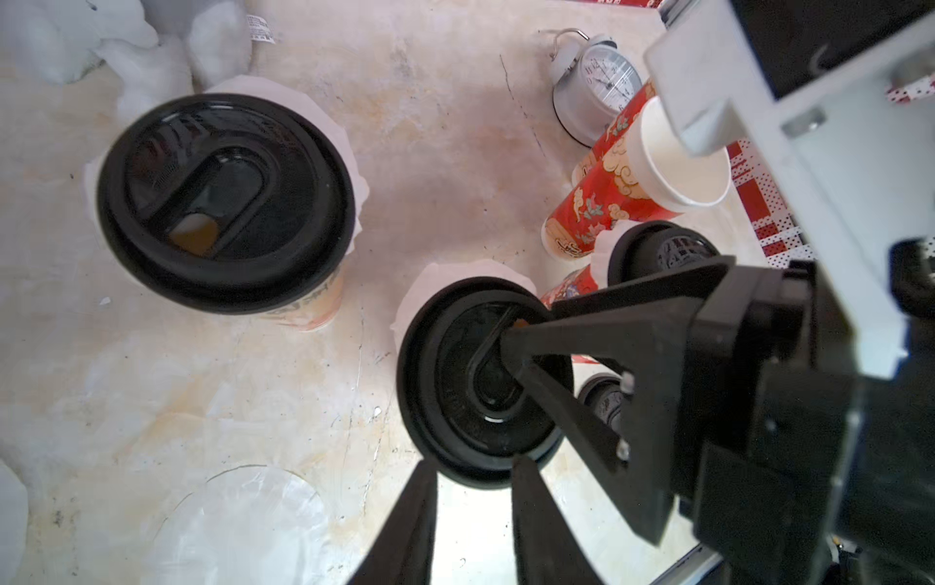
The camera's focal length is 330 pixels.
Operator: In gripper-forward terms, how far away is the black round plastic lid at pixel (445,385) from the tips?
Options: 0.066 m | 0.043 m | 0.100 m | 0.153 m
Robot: 0.043 m
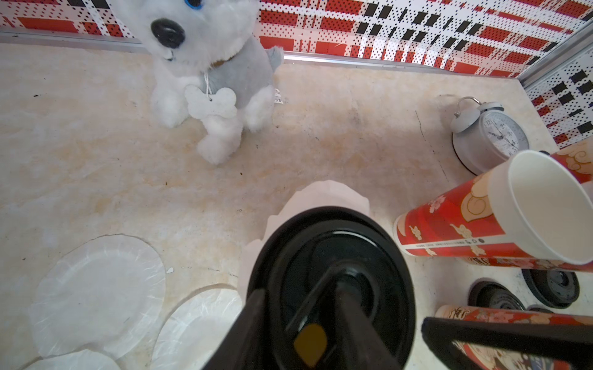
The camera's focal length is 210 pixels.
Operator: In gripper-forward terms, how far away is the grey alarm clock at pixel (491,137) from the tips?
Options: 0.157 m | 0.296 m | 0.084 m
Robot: 0.296 m
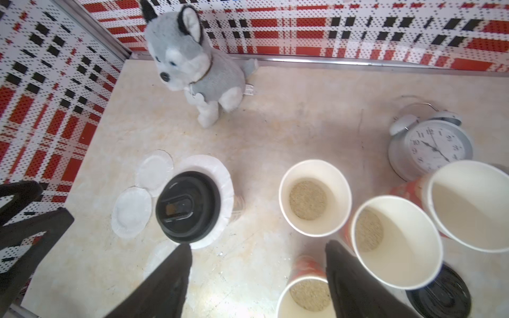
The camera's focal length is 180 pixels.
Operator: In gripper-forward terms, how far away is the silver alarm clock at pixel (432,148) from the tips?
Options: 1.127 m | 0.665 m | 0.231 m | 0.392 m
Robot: 0.231 m
